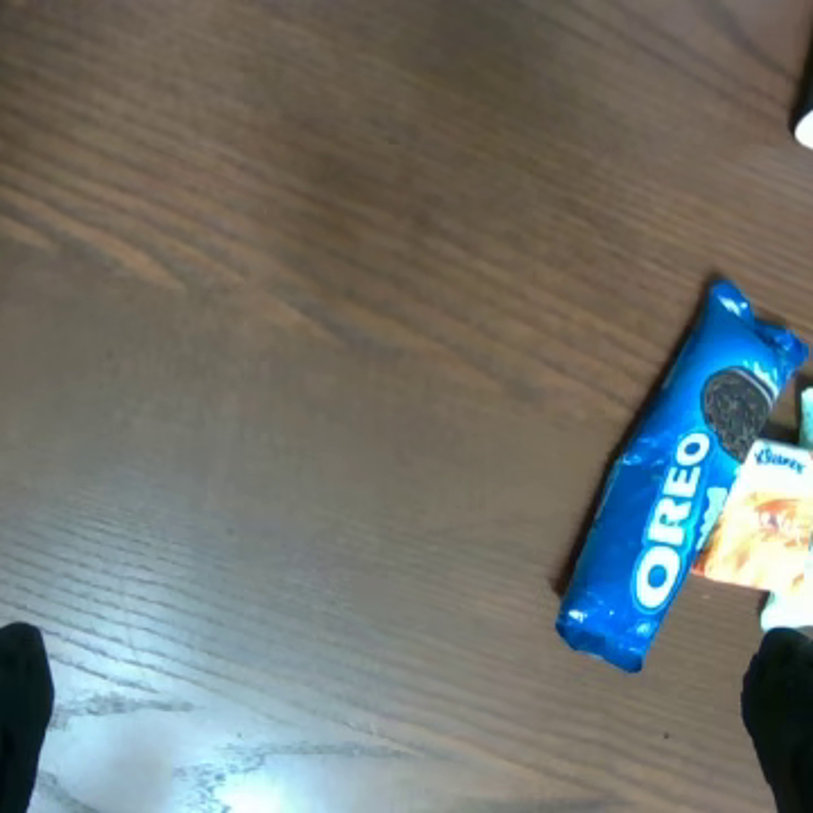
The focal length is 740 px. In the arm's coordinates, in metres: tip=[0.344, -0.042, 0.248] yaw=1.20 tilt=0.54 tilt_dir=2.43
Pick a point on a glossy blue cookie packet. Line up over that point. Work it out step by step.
Glossy blue cookie packet: at (741, 357)
Spot straight below the gripper: (283, 504)
Gap right in the picture: about 0.218 m
Gap up in the picture: about 0.073 m
Picture right, in the arm's axes = (cos(yaw), sin(yaw)) = (cos(1.20), sin(1.20)) = (0.362, 0.932)
Picture up, in the arm's axes = (-sin(yaw), cos(yaw)) = (-0.932, 0.362)
Move = gap right * picture right + gap up * picture up = 0.218 * (0.362, 0.932) + 0.073 * (-0.932, 0.362) = (0.011, 0.230) m
New position = tip + move = (0.344, -0.042) + (0.011, 0.230) = (0.355, 0.188) m
Length of the move = sqrt(0.011^2 + 0.230^2) = 0.230 m
Lined up already (within 0.02 m)? 0.230 >= 0.02, so no
